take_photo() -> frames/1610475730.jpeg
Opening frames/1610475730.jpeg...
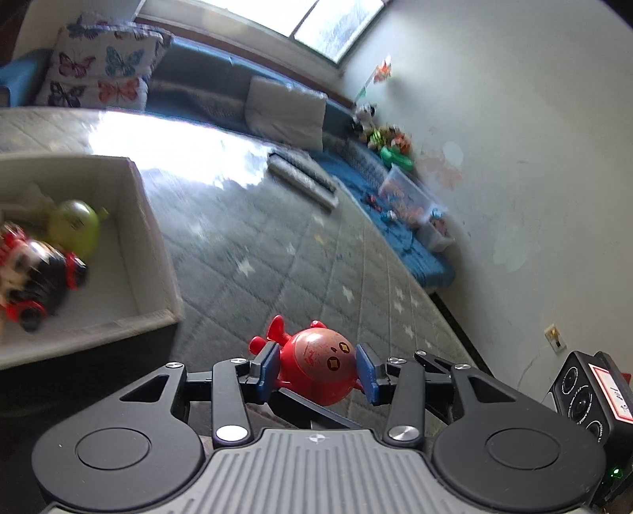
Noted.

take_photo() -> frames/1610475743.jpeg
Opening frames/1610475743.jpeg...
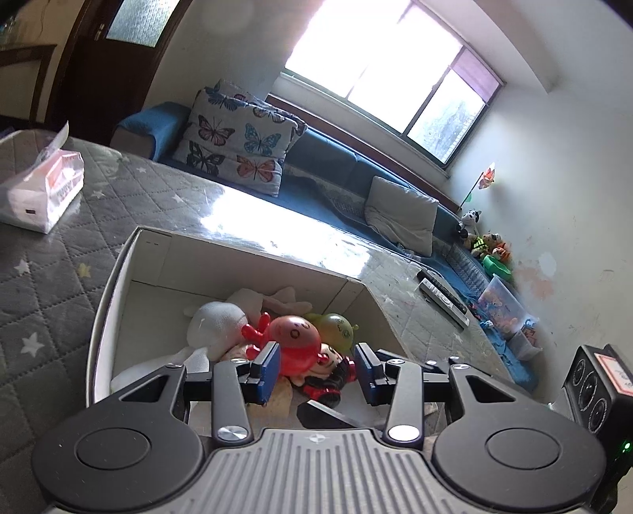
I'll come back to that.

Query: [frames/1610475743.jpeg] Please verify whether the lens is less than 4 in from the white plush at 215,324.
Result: No.
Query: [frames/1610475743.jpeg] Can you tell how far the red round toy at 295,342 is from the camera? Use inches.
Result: 8.5 in.
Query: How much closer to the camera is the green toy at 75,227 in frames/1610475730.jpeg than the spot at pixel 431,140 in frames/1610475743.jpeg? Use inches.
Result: 101.7 in.
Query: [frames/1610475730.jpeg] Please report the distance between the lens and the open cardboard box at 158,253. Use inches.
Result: 6.7 in.
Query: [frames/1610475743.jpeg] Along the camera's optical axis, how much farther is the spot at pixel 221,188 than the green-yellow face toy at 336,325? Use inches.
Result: 9.1 in.
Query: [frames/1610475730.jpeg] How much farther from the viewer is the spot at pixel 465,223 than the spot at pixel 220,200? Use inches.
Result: 57.2 in.
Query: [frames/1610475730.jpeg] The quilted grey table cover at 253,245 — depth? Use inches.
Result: 14.0 in.
